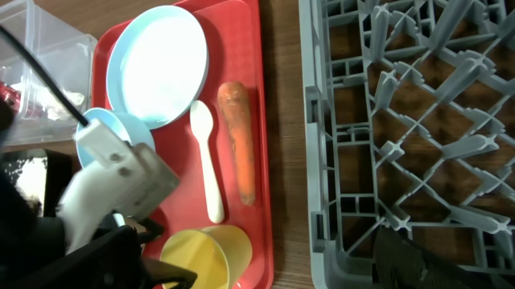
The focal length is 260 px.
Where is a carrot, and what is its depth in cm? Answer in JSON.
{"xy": [233, 93], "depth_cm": 29.8}
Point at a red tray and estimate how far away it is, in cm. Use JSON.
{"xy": [228, 17], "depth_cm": 35.5}
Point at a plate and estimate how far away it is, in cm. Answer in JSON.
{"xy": [158, 64], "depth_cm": 39.1}
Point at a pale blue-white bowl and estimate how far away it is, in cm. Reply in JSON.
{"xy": [129, 128], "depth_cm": 32.1}
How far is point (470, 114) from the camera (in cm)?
22.7
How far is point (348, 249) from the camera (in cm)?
26.1
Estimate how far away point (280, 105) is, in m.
0.315
